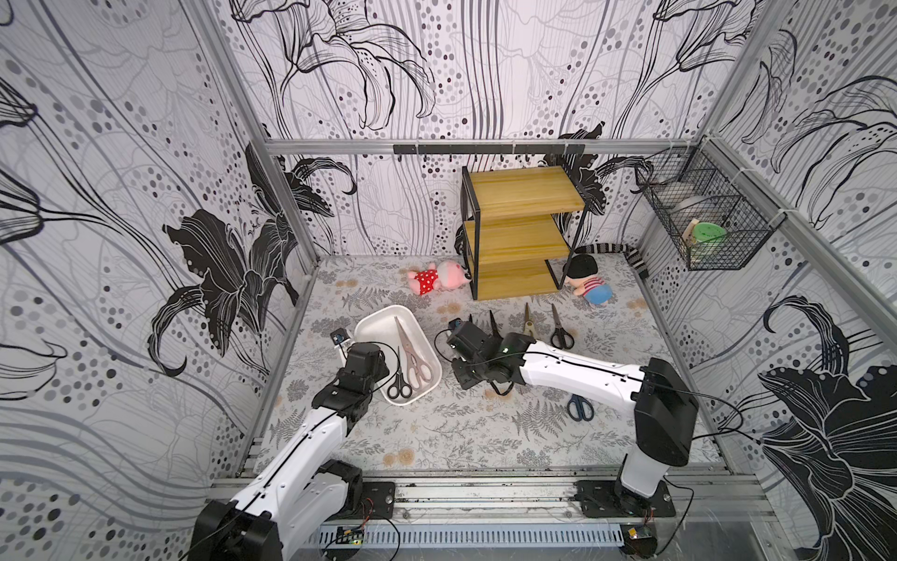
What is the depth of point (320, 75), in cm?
81.4
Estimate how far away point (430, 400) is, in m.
0.902
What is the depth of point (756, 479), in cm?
77.6
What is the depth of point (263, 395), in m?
0.965
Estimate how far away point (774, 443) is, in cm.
73.1
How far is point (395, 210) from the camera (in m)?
1.131
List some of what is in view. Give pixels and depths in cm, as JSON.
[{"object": "wooden shelf black frame", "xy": [521, 227], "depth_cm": 109.3}, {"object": "striped black white plush tail", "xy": [635, 257], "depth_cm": 122.8}, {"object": "aluminium base rail", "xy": [701, 498], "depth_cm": 75.0}, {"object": "black hook rail", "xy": [397, 149], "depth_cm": 92.0}, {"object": "white slotted cable duct", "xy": [409, 535], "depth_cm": 71.9}, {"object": "green lid in basket", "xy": [702, 232], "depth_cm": 81.2}]
